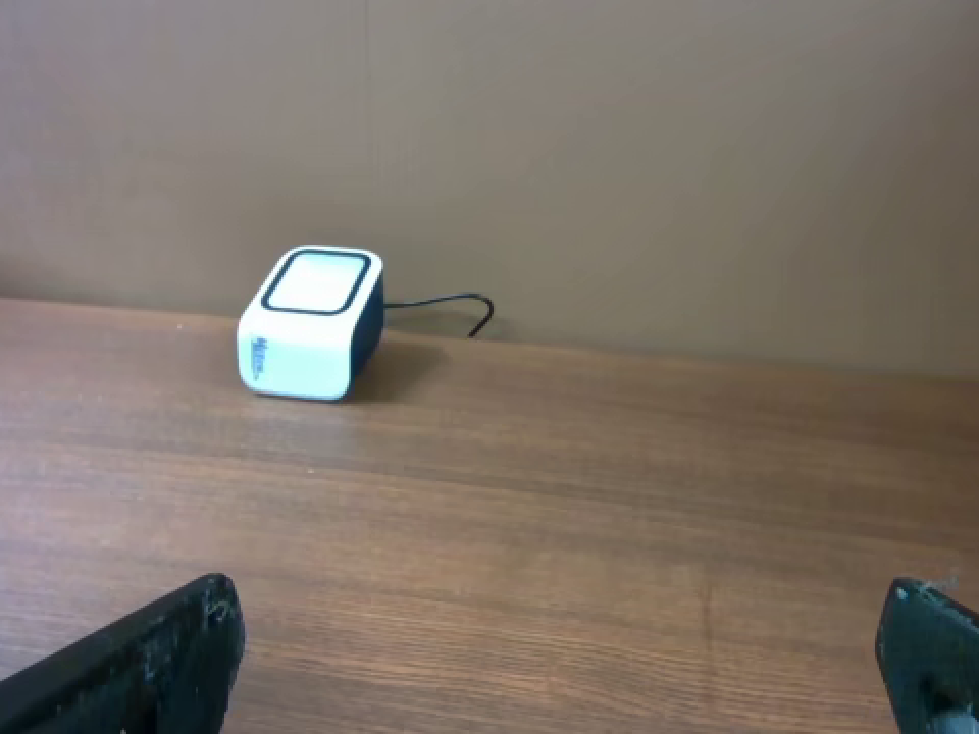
how wide the white barcode scanner is? In mm, please. Tell me briefly.
I'd say 107 millimetres.
What is the distance between the camera and the white barcode scanner? In mm, please. Tell me briefly.
About 493 millimetres from the camera.
